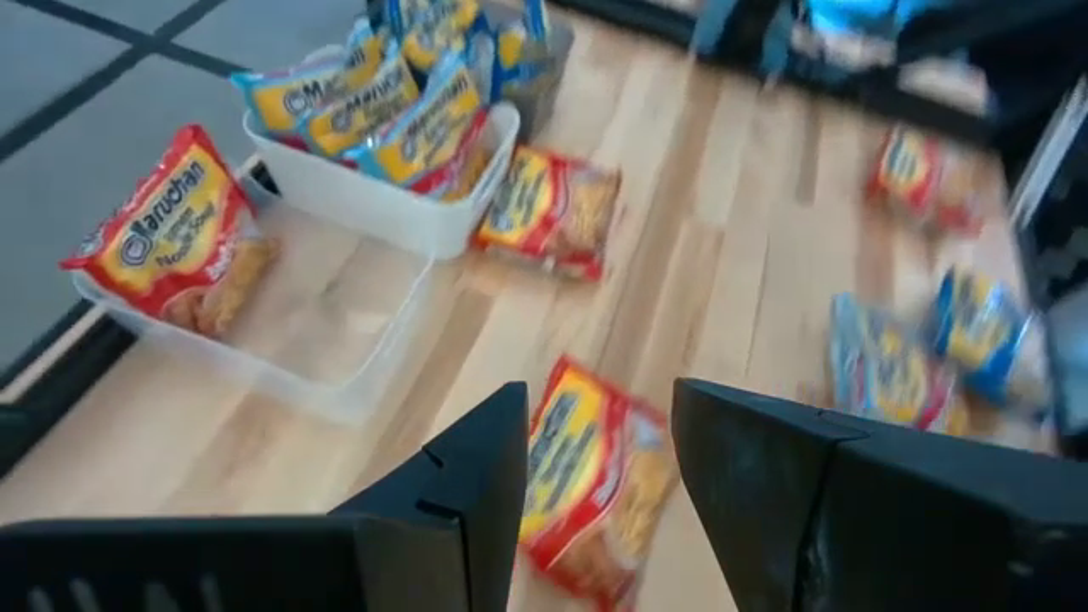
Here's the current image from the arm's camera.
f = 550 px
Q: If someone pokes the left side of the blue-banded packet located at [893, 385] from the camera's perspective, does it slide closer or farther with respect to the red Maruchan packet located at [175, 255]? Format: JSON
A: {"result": "farther"}
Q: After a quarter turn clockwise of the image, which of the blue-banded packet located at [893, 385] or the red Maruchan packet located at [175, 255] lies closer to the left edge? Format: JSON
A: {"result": "the blue-banded packet"}
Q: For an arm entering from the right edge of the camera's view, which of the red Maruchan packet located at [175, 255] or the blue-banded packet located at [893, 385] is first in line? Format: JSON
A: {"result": "the blue-banded packet"}
